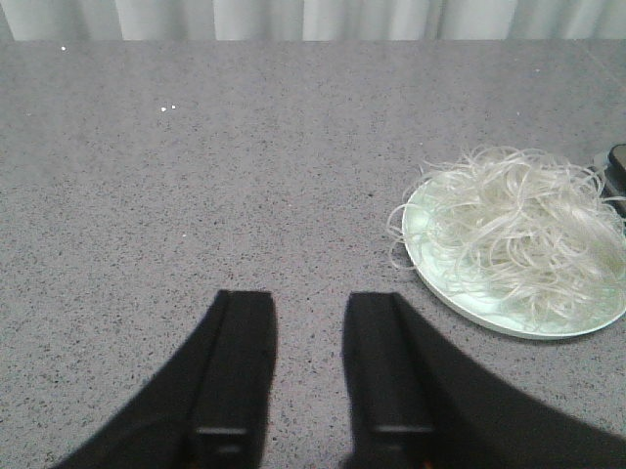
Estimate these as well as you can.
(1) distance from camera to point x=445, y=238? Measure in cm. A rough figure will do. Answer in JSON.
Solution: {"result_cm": 40}
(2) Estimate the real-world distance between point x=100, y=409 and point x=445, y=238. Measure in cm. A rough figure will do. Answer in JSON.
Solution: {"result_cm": 28}
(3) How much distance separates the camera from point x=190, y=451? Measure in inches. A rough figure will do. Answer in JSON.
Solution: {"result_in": 3}
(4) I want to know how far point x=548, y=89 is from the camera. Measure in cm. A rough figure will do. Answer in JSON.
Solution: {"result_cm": 61}
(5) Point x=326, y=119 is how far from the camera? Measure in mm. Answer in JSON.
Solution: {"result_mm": 557}
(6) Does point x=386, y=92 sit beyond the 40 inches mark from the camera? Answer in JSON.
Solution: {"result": false}
